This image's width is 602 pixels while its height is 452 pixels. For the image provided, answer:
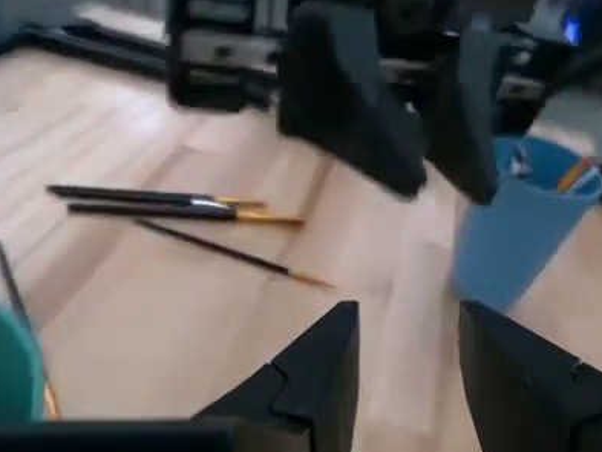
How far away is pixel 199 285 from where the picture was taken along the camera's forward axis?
36.3cm

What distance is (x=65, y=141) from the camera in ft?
1.59

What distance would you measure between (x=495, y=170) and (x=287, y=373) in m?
0.13

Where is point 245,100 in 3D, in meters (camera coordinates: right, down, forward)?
(-0.023, -0.055, 0.224)

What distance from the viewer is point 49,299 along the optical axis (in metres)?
0.34

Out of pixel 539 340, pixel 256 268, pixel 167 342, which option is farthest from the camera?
pixel 256 268

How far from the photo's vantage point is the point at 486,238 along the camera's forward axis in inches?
13.36

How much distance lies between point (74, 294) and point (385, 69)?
0.830 feet

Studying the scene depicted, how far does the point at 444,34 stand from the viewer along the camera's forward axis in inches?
8.38

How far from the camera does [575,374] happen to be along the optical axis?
6.5 cm

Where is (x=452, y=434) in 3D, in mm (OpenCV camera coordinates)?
(92, 127, 289)

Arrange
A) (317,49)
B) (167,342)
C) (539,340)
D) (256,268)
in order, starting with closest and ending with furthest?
(539,340)
(317,49)
(167,342)
(256,268)

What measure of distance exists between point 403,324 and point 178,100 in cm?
22.5

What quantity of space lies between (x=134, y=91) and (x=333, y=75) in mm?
452

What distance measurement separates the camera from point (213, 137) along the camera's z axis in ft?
1.73

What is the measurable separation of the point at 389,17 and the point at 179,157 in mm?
321

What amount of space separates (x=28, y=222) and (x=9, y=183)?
2.24 inches

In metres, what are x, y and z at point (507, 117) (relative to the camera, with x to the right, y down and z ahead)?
(0.112, -0.059, 0.257)

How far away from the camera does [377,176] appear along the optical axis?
7.14 inches

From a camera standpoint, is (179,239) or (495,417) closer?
(495,417)

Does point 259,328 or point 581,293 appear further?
point 581,293

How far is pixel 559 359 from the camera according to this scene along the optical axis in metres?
0.07
